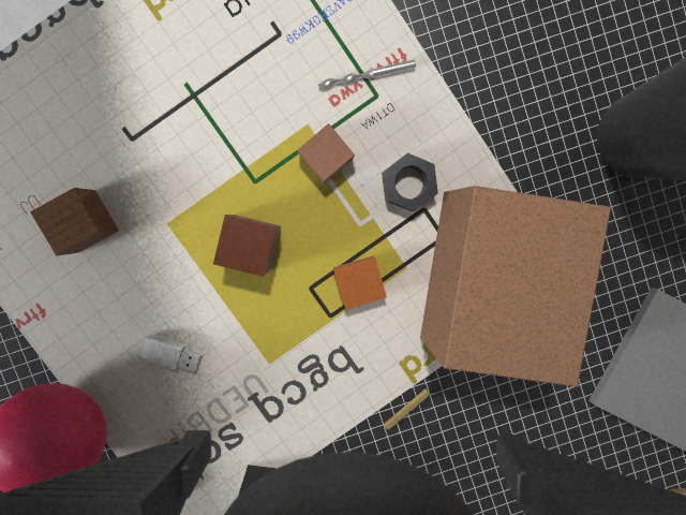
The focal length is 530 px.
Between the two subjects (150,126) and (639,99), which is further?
(150,126)

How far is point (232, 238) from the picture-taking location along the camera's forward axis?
312 millimetres

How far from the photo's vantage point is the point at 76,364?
13.86 inches

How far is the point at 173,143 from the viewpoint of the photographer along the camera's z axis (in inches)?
13.50

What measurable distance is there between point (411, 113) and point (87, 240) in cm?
21.9

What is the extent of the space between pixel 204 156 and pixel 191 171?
13mm

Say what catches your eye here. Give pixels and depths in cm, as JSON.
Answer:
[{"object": "block", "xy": [359, 282], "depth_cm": 33.8}, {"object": "plug", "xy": [169, 353], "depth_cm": 34.3}, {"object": "nut", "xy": [424, 174], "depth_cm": 33.5}, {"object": "box", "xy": [513, 283], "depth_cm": 28.2}]

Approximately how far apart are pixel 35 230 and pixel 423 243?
25.5cm

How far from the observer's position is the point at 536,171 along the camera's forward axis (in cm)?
35.3

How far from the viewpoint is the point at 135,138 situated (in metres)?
0.34

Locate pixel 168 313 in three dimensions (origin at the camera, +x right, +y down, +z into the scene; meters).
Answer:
(-0.116, 0.037, 0.351)

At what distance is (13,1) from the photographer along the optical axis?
1043 mm

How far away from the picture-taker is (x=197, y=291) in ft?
1.15

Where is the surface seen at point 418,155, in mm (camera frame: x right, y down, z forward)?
(50, -68, 349)

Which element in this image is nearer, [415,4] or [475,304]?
[475,304]

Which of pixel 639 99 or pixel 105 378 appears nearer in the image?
pixel 639 99

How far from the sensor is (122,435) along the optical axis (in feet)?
1.17

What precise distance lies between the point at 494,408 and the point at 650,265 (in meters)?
0.14
